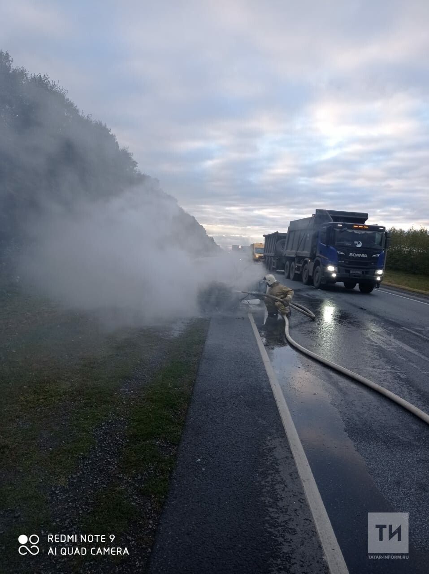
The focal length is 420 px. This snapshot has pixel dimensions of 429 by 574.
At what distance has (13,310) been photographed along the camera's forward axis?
9.06 meters

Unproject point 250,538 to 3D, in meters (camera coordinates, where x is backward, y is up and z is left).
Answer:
(-2.63, -1.56, -0.23)

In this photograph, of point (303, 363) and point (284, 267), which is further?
point (284, 267)

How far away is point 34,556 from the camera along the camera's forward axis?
2426 mm

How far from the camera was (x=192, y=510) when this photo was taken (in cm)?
286

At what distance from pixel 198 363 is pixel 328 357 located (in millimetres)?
2282

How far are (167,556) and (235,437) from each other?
161 cm

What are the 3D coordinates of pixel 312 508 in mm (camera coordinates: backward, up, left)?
(-2949, -1541, -679)

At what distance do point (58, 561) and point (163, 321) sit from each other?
6.77 m

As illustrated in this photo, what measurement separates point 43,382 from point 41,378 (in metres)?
0.15

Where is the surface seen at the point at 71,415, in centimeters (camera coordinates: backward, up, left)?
(-427, -129, 144)

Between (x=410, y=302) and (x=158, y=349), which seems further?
(x=410, y=302)

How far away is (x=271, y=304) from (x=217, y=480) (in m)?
7.56

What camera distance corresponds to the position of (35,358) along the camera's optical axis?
5.98 meters

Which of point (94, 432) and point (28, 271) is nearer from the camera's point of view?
point (94, 432)

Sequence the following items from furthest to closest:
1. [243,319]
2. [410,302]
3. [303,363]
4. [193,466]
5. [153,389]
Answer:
[410,302]
[243,319]
[303,363]
[153,389]
[193,466]

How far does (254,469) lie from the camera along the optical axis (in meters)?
3.42

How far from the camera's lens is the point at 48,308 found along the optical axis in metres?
9.59

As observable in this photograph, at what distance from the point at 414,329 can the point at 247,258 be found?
846cm

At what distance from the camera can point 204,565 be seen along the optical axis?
2.40 meters

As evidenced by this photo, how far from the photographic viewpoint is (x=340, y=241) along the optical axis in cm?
1648

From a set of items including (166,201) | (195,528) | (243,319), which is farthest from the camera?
(166,201)

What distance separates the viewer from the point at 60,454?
3.49 meters
